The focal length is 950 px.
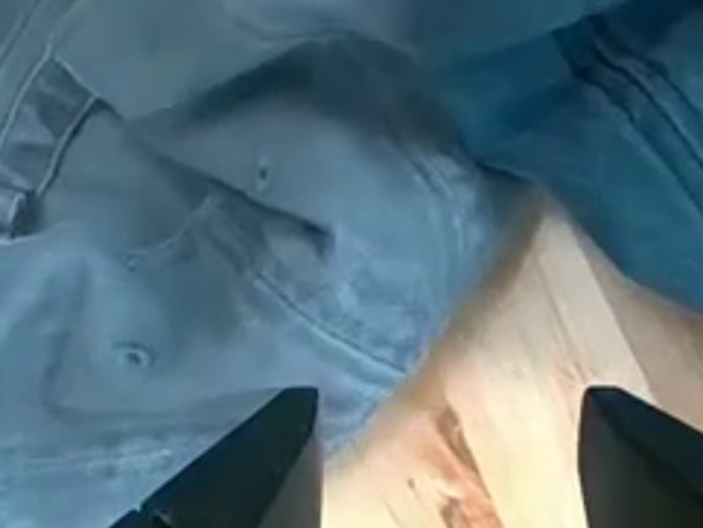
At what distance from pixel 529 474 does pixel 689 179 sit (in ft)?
0.26

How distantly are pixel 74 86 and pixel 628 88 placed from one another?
0.487 feet

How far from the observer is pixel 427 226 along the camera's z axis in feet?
0.67

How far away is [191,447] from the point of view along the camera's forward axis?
215 mm

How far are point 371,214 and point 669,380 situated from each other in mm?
77

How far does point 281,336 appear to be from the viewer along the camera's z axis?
0.21m

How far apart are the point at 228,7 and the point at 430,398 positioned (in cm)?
10.2

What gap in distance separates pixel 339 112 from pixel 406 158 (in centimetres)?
1.9

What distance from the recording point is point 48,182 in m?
0.26

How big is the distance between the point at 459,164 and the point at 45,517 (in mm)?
125

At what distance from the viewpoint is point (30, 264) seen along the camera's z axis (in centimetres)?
22.8

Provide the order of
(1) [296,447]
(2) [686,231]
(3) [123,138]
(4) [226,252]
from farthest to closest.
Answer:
1. (3) [123,138]
2. (4) [226,252]
3. (2) [686,231]
4. (1) [296,447]

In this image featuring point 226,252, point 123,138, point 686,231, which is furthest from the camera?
point 123,138

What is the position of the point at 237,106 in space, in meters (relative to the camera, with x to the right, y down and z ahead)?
(-0.026, -0.037, 0.220)

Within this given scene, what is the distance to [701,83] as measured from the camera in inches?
7.43

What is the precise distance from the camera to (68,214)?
247 millimetres

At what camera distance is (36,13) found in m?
0.27

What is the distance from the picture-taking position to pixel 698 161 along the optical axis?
0.611 feet

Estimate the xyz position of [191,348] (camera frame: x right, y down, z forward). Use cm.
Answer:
(-3.6, 1.9, 21.3)

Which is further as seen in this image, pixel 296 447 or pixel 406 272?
pixel 406 272

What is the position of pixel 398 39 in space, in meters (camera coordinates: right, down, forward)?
(0.010, -0.046, 0.194)

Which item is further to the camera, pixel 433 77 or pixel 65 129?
pixel 65 129

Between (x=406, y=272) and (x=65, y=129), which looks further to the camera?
(x=65, y=129)
